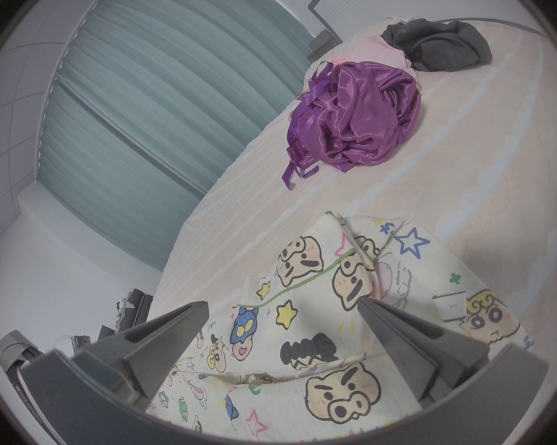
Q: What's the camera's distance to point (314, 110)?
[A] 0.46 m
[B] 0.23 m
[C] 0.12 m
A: B
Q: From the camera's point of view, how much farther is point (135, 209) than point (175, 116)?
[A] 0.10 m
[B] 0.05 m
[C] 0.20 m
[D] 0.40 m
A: D
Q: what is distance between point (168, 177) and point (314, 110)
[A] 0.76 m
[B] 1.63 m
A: B
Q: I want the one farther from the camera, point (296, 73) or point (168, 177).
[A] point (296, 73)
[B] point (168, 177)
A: B
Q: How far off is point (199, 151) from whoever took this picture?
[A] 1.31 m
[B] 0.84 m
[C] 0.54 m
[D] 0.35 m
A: A
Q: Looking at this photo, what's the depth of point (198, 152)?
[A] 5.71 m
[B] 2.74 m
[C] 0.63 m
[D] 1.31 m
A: D
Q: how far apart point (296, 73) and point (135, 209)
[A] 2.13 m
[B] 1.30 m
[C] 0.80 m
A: A
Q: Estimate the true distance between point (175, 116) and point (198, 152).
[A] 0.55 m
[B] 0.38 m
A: B
